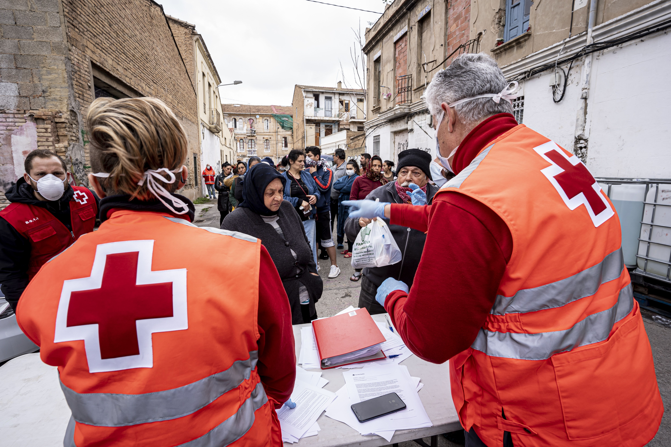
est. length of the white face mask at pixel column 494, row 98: 24.1 centimetres
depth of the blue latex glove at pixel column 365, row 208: 141.9 centimetres
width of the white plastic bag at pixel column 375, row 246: 20.2 centimetres
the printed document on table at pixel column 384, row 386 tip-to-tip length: 27.3 centimetres
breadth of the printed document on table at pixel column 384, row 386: 17.2 centimetres
